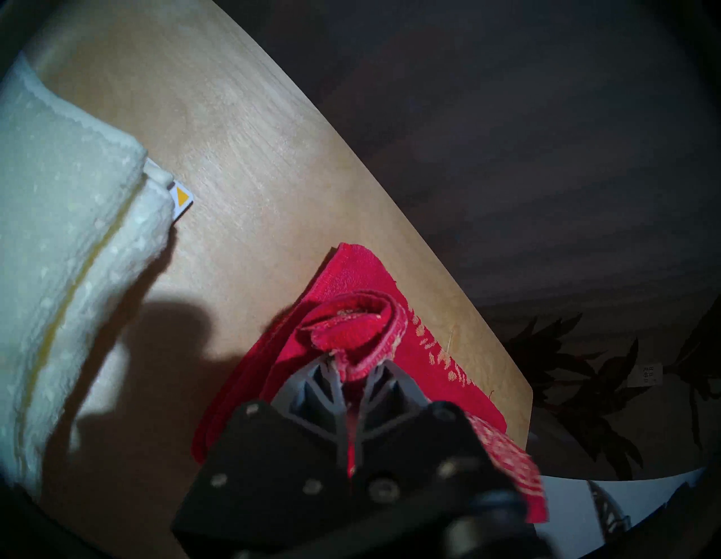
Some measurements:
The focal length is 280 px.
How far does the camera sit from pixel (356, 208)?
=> Approx. 235 millimeters.
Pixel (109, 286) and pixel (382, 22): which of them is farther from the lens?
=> Pixel (382, 22).
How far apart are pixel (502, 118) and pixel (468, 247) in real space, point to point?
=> Approx. 448 millimeters.
